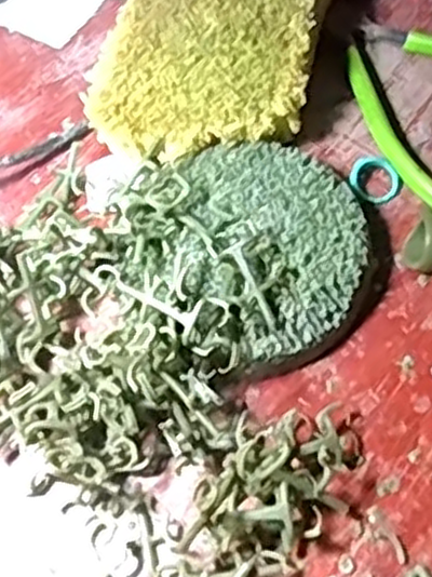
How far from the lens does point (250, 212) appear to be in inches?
13.05

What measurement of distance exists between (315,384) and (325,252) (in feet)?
0.169

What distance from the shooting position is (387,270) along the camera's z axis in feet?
1.118

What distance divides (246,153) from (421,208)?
0.081 metres

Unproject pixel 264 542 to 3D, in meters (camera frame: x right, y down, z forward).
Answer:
(0.017, 0.087, 0.291)

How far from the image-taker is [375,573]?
28.4 centimetres

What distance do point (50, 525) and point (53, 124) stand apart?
19.2 cm

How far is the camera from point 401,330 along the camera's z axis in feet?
1.067

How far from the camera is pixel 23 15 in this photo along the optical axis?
444mm

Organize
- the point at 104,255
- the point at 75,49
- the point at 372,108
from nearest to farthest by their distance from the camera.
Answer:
the point at 104,255
the point at 372,108
the point at 75,49

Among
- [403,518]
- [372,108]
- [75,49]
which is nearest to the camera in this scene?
[403,518]

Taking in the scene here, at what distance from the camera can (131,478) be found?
0.309m

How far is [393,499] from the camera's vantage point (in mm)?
295

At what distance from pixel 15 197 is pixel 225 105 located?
0.111m

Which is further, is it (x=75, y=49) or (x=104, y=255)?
(x=75, y=49)

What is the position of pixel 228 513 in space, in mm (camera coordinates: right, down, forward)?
(5, 75, 283)

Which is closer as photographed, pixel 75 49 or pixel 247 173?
pixel 247 173

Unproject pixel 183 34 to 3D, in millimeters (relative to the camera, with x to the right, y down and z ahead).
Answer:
(-16, -118, 362)

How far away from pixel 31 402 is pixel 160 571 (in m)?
0.075

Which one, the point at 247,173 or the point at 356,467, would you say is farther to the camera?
the point at 247,173

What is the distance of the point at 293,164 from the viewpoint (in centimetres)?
34.7

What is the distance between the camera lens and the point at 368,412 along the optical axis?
12.28 inches

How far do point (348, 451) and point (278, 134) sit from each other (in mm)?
141
